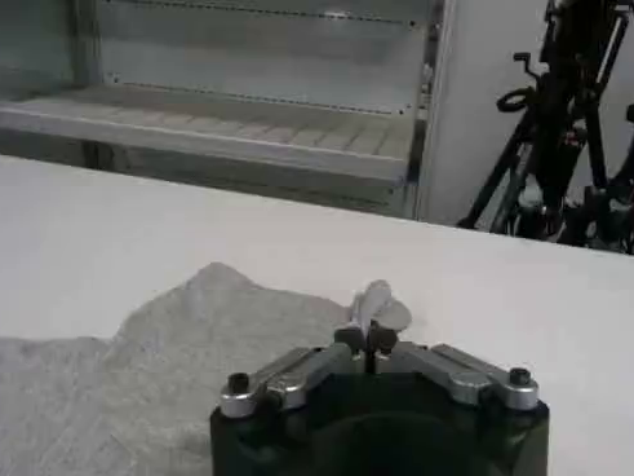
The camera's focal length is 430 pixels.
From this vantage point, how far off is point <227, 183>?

122.8 centimeters

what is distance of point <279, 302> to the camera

24.9 centimeters

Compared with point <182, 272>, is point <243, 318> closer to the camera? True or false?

true

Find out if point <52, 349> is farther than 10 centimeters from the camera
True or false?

true

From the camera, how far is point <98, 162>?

131.3 centimeters

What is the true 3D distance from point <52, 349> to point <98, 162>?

124.1 centimeters

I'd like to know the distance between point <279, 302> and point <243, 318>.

2.3 centimeters

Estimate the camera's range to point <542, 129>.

68.7 centimeters

